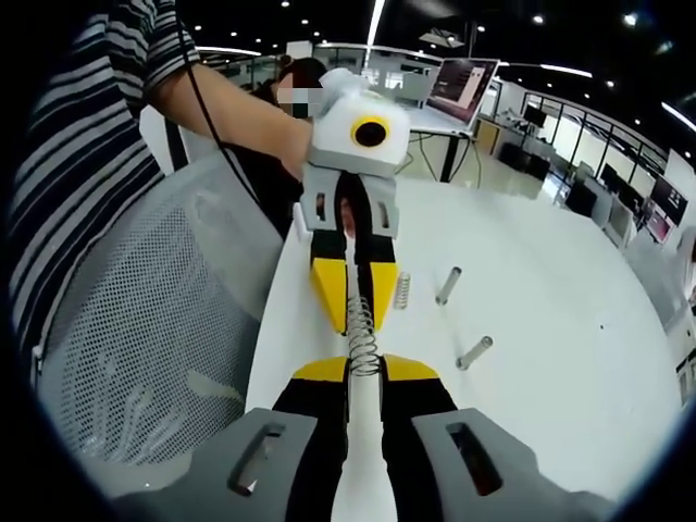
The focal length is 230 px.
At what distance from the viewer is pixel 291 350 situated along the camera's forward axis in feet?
0.726

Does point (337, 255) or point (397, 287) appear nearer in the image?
point (337, 255)

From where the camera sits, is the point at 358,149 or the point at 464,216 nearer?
the point at 358,149

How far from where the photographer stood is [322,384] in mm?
80

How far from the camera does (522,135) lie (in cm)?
321.9

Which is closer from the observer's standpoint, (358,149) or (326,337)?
(358,149)

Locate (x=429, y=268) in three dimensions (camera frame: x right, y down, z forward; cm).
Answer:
(10.6, 1.7, 33.0)

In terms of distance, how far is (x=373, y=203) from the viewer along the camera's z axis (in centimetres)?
18.0

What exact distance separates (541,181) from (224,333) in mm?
5325

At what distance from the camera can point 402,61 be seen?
3442 millimetres

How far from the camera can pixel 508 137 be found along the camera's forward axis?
3.389 m

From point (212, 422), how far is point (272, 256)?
0.241 meters

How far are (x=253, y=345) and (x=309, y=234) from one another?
17.7cm

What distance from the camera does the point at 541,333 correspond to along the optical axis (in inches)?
9.60

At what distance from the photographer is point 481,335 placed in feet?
0.809

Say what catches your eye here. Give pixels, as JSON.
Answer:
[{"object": "mesh chair", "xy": [141, 359]}]

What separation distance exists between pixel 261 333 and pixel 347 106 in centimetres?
23.5

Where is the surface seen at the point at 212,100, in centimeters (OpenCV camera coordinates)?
(-17.7, -19.1, 19.0)
